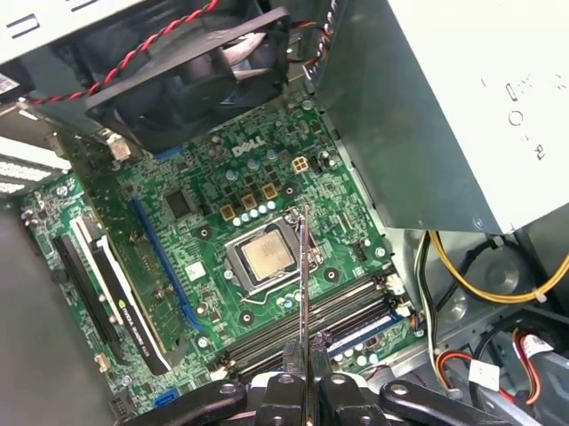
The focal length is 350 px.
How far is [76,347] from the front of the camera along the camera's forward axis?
0.860ft

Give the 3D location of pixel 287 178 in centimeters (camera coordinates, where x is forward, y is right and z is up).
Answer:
(28.1, 0.3, 3.1)

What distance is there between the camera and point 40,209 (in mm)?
272

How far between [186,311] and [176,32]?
193 millimetres

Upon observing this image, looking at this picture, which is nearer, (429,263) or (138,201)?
(138,201)

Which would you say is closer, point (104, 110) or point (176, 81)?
point (104, 110)

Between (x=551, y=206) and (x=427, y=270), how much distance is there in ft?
0.524

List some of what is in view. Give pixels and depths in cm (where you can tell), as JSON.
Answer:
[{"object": "silver socket", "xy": [268, 257], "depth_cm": 27.4}, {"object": "fan", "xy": [191, 74], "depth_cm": 16.4}, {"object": "ram", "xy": [302, 284]}]

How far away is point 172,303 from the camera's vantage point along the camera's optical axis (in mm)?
249

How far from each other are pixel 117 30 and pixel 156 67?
0.020 metres

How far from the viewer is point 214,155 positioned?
27.8 cm

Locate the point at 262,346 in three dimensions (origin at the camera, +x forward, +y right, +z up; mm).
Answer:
(275, -16, -101)

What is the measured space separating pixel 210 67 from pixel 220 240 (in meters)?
0.145

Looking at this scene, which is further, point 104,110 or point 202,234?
point 202,234

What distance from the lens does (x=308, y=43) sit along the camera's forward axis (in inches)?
9.28

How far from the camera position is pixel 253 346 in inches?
10.77

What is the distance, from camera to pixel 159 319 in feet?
0.710

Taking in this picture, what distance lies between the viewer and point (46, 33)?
0.121 m
